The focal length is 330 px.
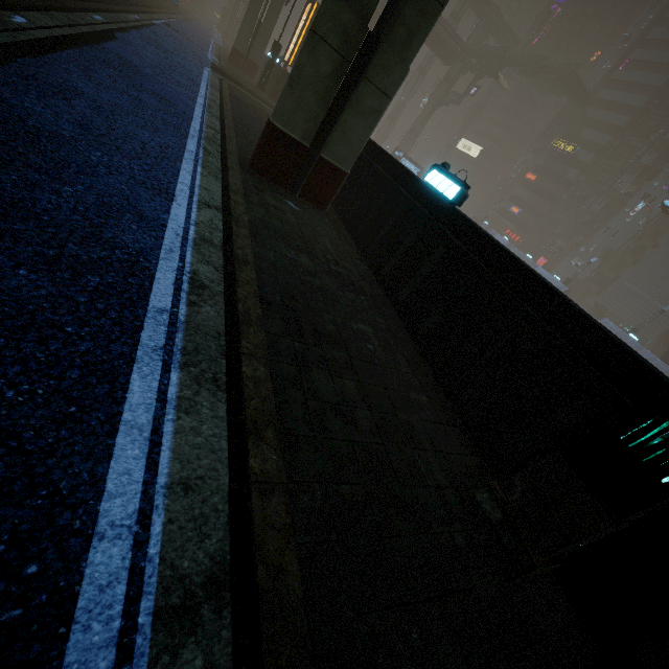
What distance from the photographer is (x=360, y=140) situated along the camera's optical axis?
26.1ft

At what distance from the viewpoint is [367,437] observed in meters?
3.32

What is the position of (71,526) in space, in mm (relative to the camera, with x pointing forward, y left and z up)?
(1628, 1279, -934)

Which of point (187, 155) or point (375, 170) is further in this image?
point (375, 170)

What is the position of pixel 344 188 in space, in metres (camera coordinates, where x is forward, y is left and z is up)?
(9.50, -0.28, 4.14)

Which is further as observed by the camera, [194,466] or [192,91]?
[192,91]

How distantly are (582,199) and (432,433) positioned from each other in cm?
7176

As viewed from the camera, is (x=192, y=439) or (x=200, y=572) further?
(x=192, y=439)

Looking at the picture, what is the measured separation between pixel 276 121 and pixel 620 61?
8244 cm

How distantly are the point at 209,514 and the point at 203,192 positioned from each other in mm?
4948

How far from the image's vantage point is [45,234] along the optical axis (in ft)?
9.45

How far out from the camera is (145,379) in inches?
95.1

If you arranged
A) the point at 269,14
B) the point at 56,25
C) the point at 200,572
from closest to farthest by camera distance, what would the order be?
the point at 200,572 < the point at 56,25 < the point at 269,14

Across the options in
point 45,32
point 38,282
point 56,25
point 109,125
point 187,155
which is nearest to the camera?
point 38,282

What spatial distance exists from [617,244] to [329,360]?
65771 mm

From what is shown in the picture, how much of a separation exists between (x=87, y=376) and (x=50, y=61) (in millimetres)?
6993

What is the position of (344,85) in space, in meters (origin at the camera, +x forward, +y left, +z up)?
(7.11, -0.21, 5.30)

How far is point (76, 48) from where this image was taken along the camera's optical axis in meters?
7.13

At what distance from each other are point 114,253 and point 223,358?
1.48 m

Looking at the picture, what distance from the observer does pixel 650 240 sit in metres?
50.1

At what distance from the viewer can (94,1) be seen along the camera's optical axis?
478 inches

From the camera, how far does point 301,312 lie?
173 inches

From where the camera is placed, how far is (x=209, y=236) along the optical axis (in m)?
4.47
